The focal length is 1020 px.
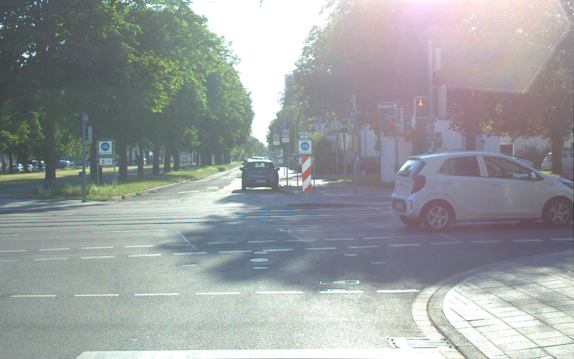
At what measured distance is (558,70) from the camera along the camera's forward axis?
124ft

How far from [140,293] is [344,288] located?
7.85 ft

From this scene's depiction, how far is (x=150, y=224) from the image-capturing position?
21.5 metres

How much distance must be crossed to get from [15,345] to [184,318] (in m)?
2.03

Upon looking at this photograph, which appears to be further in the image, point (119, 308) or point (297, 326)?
point (119, 308)

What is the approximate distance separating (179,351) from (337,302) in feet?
10.00

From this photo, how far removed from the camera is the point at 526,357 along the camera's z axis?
309 inches

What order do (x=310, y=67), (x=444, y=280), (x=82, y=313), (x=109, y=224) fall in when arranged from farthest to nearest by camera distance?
(x=310, y=67) → (x=109, y=224) → (x=444, y=280) → (x=82, y=313)

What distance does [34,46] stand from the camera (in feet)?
132

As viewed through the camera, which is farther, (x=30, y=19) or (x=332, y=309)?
(x=30, y=19)

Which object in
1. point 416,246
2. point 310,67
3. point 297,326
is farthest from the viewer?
point 310,67

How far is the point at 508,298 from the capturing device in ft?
35.3

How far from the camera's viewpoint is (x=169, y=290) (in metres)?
12.1

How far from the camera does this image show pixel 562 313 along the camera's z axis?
966cm

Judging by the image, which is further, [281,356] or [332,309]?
[332,309]

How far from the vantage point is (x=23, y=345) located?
8436 mm

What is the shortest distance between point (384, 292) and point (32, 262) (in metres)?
6.07

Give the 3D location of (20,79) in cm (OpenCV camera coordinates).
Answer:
(-1080, -389, 4176)

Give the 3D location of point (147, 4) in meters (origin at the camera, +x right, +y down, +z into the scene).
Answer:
(-7.12, -8.81, 53.08)

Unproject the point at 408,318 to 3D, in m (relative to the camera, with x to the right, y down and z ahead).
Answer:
(1.20, 1.38, 9.97)

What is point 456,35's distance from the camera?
3954 centimetres

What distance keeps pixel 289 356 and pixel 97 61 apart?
3362 cm

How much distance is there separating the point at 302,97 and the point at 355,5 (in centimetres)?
1091
